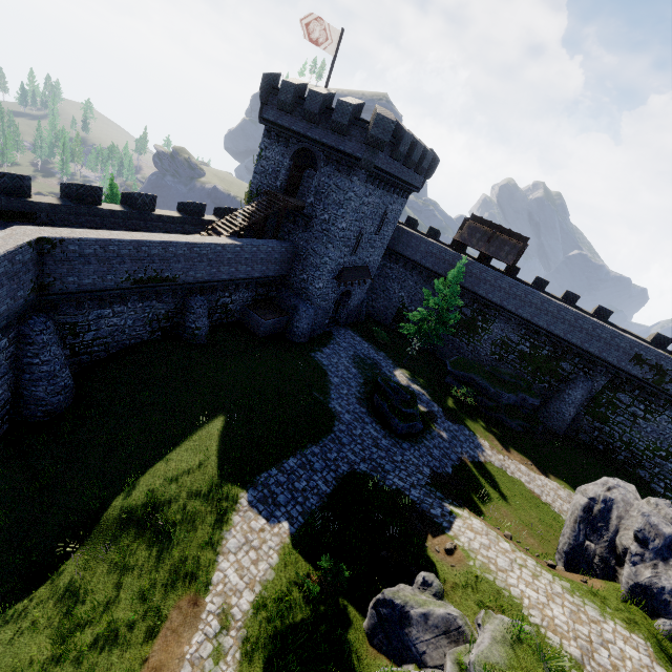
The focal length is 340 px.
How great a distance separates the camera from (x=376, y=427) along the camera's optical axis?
2131 centimetres

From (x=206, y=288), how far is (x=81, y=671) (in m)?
17.7

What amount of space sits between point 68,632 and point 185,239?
1677 cm

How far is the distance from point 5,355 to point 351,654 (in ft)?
57.2

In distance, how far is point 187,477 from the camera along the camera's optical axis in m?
14.6

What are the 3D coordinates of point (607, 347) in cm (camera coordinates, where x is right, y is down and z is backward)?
(2324, 94, -2877)

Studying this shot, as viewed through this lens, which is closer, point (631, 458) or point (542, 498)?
point (542, 498)

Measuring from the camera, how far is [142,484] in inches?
553

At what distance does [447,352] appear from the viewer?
36.6 meters

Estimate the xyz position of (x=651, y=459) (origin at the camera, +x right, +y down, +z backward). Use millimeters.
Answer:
(27321, 10683, -29094)

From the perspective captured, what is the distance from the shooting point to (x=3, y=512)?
1255 cm

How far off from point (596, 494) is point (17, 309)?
25.3 meters

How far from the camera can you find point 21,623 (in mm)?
10344

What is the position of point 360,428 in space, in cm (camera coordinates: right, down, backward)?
(152, 574, -2077)

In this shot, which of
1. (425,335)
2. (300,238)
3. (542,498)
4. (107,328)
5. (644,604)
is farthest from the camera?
(425,335)

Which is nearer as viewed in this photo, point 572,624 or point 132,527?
point 572,624

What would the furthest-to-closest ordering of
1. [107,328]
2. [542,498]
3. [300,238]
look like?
[300,238], [542,498], [107,328]

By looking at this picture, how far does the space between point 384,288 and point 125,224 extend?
26.4 metres

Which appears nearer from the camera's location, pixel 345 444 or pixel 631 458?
pixel 345 444

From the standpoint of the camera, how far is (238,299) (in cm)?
2558

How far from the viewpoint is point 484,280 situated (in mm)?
32781

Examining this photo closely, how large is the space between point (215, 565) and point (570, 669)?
1148cm

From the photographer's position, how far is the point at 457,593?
11977mm
